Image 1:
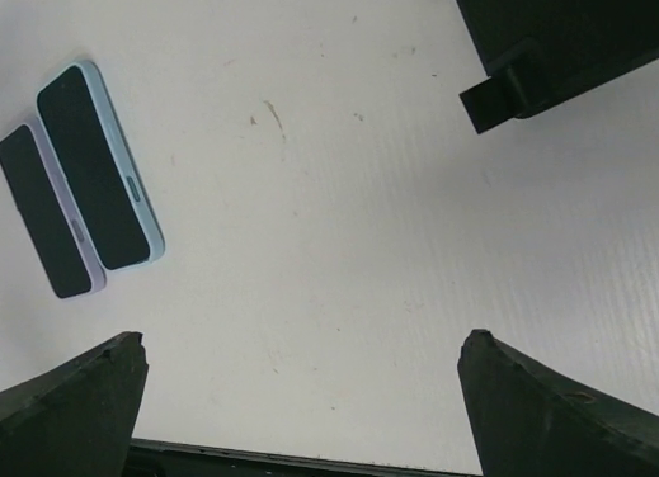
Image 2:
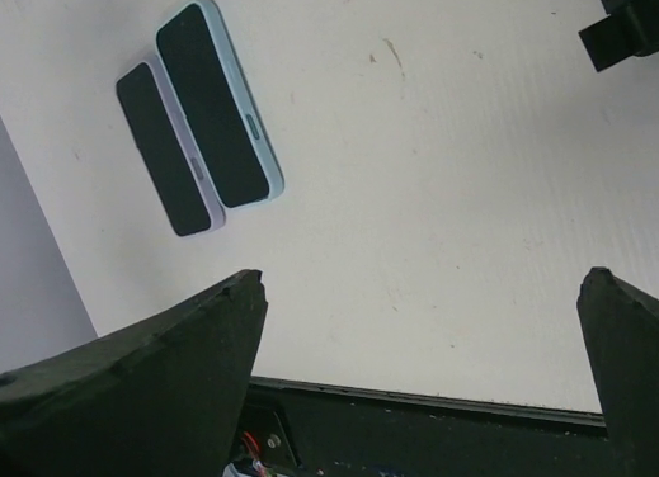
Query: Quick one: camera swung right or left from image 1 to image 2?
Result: left
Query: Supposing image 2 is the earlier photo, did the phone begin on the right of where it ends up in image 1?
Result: yes
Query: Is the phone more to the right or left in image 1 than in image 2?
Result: left
